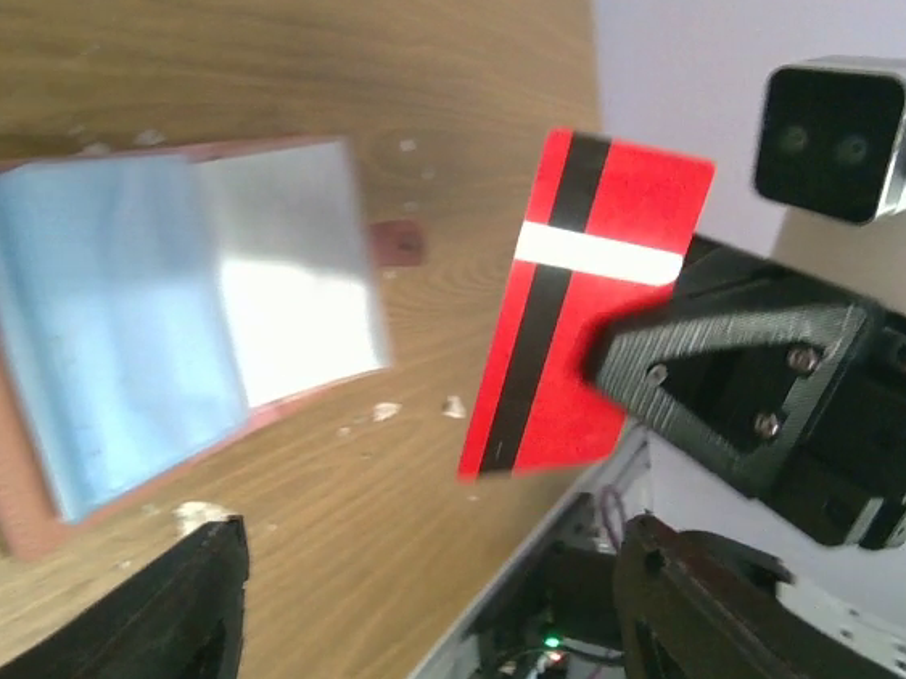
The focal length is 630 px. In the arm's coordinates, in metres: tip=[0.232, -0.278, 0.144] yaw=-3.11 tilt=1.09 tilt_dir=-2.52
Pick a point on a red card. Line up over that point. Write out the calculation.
Red card: at (581, 325)
Where the gripper would land: (13, 484)
Error right in the image ≈ 0.065 m
Error up in the image ≈ 0.039 m
Image right, in the arm's axes = (cos(yaw), sin(yaw)) = (cos(-3.11), sin(-3.11)) = (-1.000, -0.032)
Image up, in the arm's axes = (-sin(yaw), cos(yaw)) = (0.032, -1.000)
Move = error right · image right + error up · image up = 0.065 · (-1.000, -0.032) + 0.039 · (0.032, -1.000) = (-0.064, -0.041) m
Goal = tip + move = (0.232, -0.278) + (-0.064, -0.041) = (0.168, -0.319) m
Length of the move = √((-0.064)² + (-0.041)²) = 0.076 m
Lined up before moving (within 0.02 m)? 0.076 ≥ 0.02, so no
